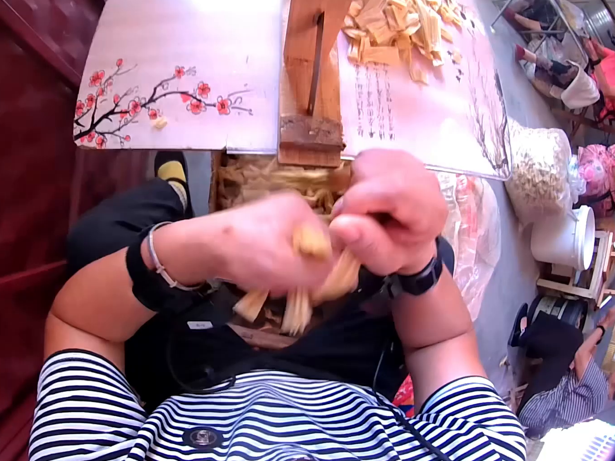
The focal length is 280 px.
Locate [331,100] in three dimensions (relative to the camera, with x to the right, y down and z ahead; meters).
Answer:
(0.026, -0.124, 0.248)

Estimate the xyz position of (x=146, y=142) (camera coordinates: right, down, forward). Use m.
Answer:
(-0.156, -0.085, 0.228)

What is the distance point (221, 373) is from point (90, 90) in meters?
0.41

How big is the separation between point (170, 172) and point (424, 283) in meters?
0.60

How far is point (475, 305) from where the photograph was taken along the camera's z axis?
629mm

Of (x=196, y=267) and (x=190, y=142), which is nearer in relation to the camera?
(x=196, y=267)

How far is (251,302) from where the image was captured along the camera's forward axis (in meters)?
0.20

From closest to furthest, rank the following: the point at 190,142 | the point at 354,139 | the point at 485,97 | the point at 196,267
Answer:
the point at 196,267
the point at 190,142
the point at 354,139
the point at 485,97

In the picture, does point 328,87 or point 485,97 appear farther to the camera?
point 485,97

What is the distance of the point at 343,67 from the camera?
27.0cm

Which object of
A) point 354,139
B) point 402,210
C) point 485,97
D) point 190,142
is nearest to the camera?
point 402,210

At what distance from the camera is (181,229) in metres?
0.19

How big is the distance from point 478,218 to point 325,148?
0.53 m

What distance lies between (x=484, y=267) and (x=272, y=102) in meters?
0.66

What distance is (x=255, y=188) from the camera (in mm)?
506

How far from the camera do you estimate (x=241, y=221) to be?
17.9 cm

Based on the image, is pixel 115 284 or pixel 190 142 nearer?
pixel 115 284

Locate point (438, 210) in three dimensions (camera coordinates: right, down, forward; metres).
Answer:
(0.082, -0.011, 0.159)

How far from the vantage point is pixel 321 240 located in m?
0.19

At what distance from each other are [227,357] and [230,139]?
31.2 centimetres

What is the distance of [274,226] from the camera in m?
0.18

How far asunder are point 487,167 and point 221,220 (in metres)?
0.37

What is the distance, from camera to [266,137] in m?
0.26
